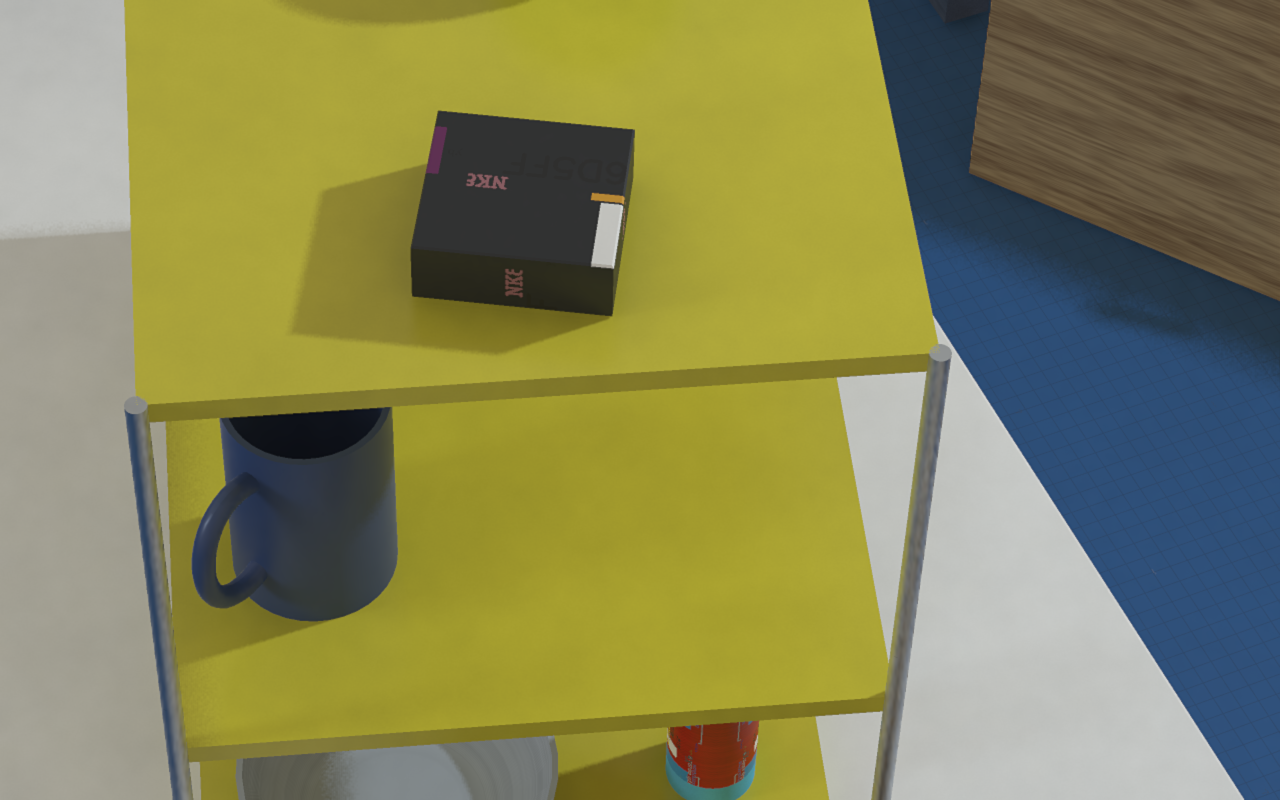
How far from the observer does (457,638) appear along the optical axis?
163.0 centimetres

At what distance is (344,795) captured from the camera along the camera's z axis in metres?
1.841

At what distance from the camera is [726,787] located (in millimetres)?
1837

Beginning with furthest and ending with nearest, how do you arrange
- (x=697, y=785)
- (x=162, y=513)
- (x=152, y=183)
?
(x=162, y=513), (x=697, y=785), (x=152, y=183)

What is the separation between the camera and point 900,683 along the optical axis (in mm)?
1602

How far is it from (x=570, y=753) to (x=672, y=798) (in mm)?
56

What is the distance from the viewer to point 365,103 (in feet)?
4.985

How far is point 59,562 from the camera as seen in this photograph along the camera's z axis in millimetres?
1946

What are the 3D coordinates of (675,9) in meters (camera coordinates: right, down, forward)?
(0.015, -0.160, 1.558)

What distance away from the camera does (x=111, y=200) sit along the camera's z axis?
210.7 cm

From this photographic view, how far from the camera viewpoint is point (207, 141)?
1504 millimetres

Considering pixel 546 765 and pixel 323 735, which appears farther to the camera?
pixel 546 765

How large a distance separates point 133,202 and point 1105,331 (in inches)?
59.53

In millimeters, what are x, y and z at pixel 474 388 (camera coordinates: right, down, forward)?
(-62, -4, 1430)

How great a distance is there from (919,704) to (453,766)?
0.237m

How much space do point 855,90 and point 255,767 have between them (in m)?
0.499

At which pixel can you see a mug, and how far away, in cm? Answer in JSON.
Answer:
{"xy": [303, 513], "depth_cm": 157.6}

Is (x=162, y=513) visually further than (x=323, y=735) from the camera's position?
Yes
